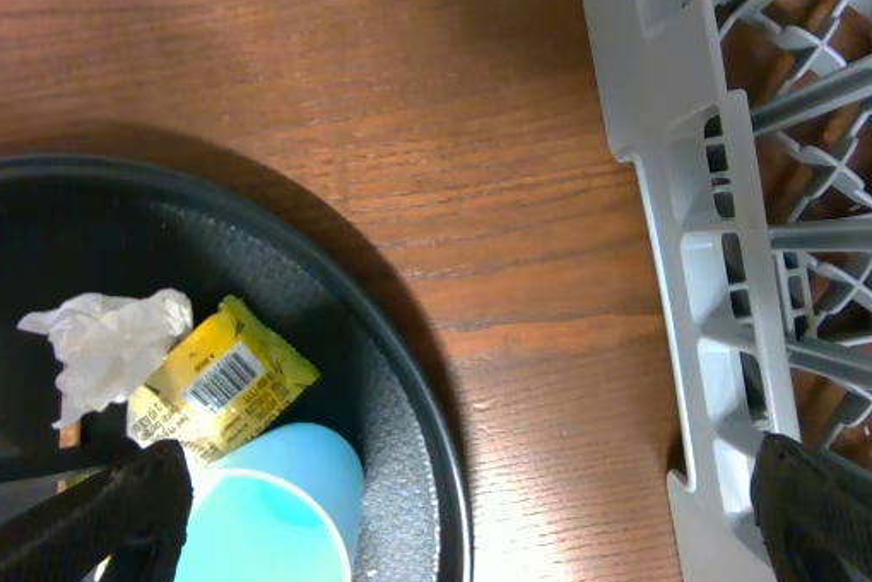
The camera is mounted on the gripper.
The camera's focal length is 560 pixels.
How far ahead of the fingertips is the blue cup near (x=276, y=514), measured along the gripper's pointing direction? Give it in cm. 12.1 cm.
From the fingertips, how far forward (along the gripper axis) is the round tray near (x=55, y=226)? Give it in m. 0.174 m.
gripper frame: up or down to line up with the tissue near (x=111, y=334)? Down.
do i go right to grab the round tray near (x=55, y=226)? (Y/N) N.
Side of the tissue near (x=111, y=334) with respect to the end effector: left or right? Left.
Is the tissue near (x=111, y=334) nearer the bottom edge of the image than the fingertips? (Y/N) N.
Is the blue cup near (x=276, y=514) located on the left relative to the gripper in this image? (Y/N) Y.
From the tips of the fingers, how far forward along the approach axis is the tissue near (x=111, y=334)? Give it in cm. 12.4 cm.
